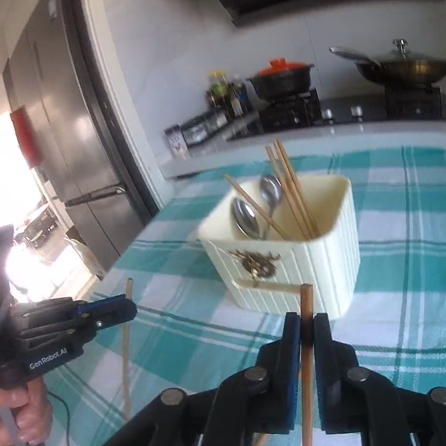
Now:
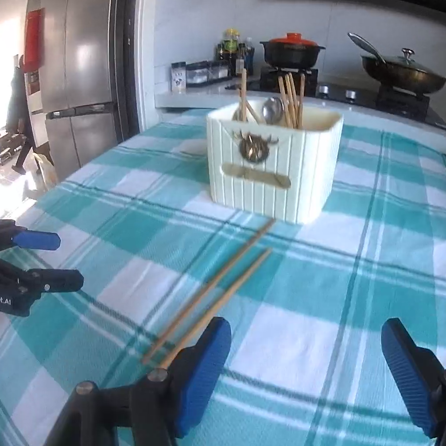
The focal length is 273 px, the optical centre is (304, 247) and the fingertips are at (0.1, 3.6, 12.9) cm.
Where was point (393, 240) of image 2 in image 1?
[435, 313]
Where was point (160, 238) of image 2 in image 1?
[196, 362]
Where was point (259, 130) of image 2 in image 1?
[256, 247]
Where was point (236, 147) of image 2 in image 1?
[239, 263]
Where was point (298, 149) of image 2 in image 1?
[304, 259]
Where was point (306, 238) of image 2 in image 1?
[341, 339]
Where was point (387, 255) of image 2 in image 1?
[431, 336]
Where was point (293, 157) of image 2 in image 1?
[303, 267]
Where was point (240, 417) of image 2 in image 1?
out of view
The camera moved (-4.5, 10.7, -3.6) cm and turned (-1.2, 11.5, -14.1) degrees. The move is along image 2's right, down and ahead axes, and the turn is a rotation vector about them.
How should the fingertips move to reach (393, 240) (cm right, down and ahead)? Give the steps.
In image 1: (435, 313)
Lens distortion: too large to triangulate
Estimated depth ≈ 34.6 cm
Right of the camera ≈ 11.6 cm
Down from the camera ≈ -1.0 cm
Offset = (right, down, depth) - fingertips = (11.6, -1.0, 34.6) - (0.1, 3.6, 12.9) = (11.5, -4.6, 21.7) cm
Would closing now pinch that exact spot? no
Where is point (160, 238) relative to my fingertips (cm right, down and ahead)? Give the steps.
In image 1: (196, 362)
Lens distortion: too large to triangulate
Estimated depth ≈ 30.6 cm
Right of the camera ≈ -18.0 cm
Down from the camera ≈ -1.2 cm
Offset = (right, down, depth) - fingertips = (-18.0, -1.2, 30.6) - (0.1, 3.6, 12.9) = (-18.1, -4.8, 17.7) cm
Would closing now pinch that exact spot? no
